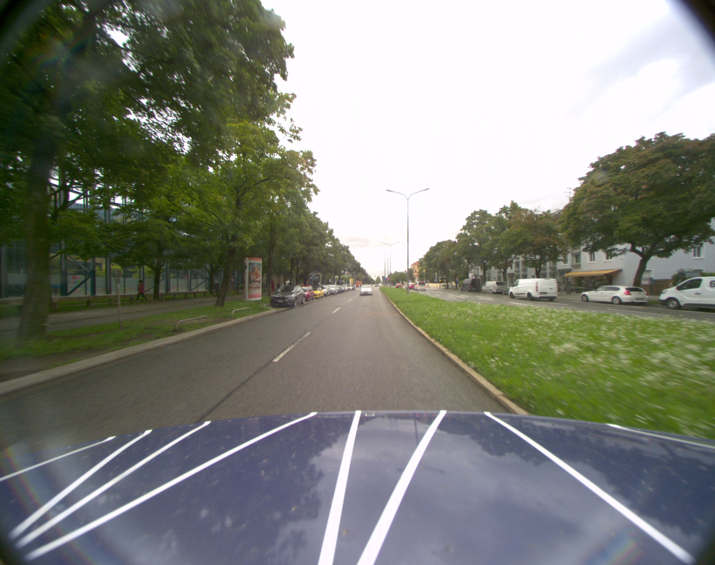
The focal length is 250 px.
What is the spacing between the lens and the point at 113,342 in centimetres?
687

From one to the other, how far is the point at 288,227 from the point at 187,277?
30.6 meters

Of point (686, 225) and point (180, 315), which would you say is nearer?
point (180, 315)

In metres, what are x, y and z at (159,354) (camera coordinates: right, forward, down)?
(-5.22, 6.56, 1.79)

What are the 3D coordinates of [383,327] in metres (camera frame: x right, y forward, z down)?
(0.95, 9.54, 1.58)

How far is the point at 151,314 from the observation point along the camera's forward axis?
43.6 feet

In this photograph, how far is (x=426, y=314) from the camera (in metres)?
10.5

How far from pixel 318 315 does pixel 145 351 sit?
8.13 metres

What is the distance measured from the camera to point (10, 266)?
61.5 ft

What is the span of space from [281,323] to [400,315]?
5.64m

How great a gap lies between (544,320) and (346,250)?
5822 centimetres

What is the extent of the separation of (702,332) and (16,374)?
1514 centimetres

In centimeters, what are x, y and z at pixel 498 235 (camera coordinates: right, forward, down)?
(2185, 3919, -781)

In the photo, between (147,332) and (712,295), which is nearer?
(147,332)

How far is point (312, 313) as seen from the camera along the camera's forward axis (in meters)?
14.9

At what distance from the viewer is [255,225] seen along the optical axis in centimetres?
1492

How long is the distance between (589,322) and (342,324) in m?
8.38

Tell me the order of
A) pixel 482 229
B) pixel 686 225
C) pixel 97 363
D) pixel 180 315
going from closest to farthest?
pixel 97 363 → pixel 180 315 → pixel 686 225 → pixel 482 229

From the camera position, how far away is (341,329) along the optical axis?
950 cm

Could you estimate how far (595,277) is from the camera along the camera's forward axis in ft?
117

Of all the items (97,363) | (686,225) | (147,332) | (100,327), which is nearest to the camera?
(97,363)

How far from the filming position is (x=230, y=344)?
739cm

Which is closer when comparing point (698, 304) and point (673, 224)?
point (698, 304)
